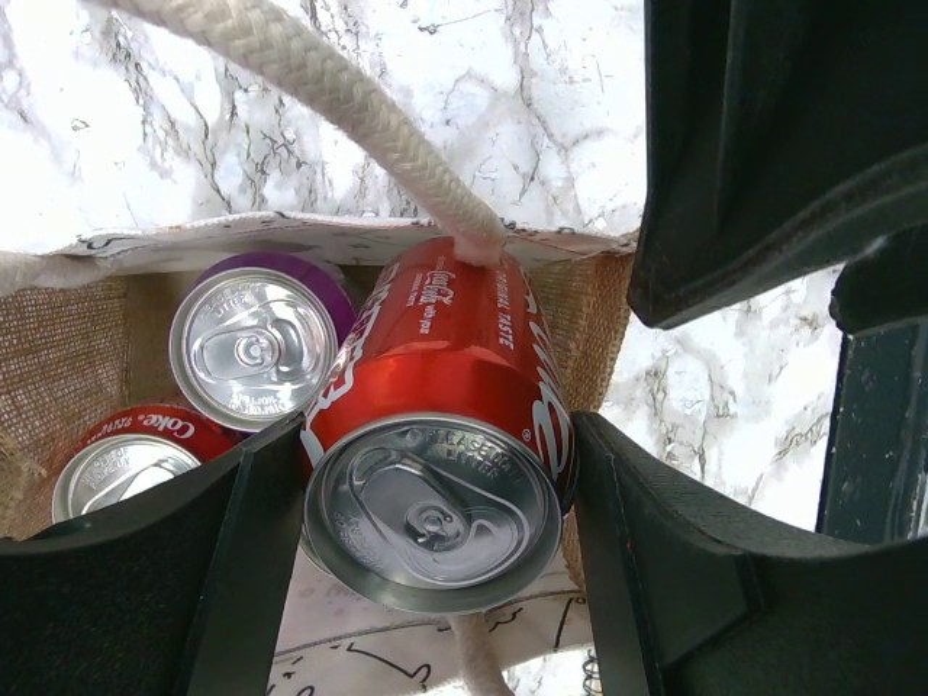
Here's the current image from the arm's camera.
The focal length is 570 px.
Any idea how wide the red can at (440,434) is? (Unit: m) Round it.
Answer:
0.06 meters
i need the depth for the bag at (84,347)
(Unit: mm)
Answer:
232 millimeters
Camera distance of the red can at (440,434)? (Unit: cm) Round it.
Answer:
11 centimeters
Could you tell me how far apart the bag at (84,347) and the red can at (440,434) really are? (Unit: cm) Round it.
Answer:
20 centimeters
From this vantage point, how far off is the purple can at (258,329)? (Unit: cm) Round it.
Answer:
18 centimeters
